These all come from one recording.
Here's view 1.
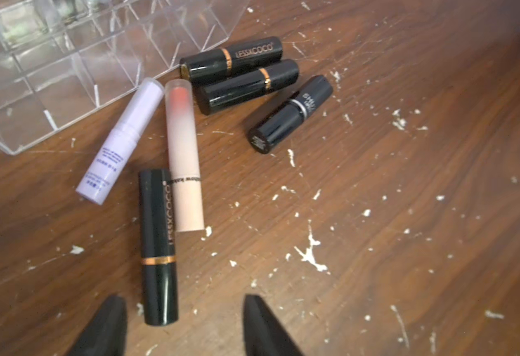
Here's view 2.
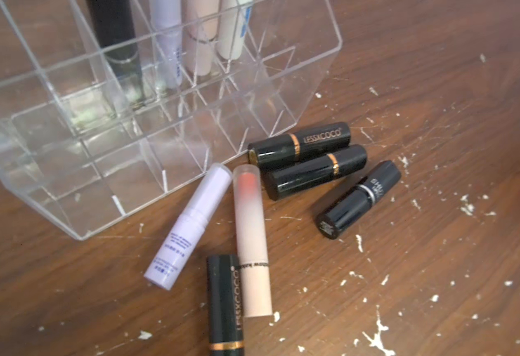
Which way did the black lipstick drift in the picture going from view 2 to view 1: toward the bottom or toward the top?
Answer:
toward the top
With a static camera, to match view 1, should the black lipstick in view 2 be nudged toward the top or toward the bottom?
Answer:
toward the top
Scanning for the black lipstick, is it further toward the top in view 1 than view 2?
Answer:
yes
